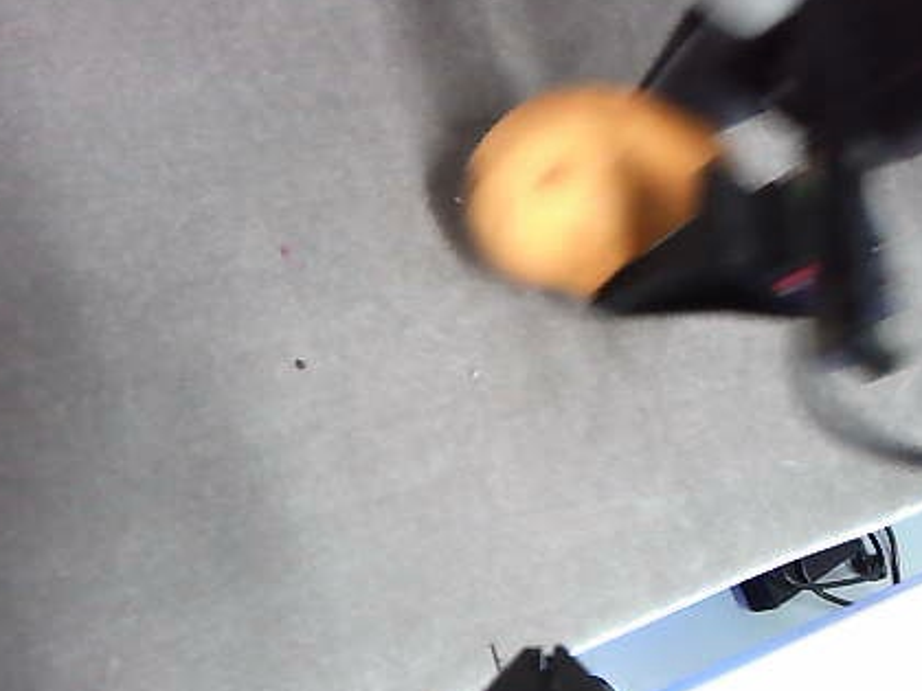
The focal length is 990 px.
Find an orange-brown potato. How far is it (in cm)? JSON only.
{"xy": [587, 172], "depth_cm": 29.5}
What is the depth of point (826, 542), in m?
0.382
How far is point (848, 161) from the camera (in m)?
0.246
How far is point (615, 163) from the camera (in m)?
0.296
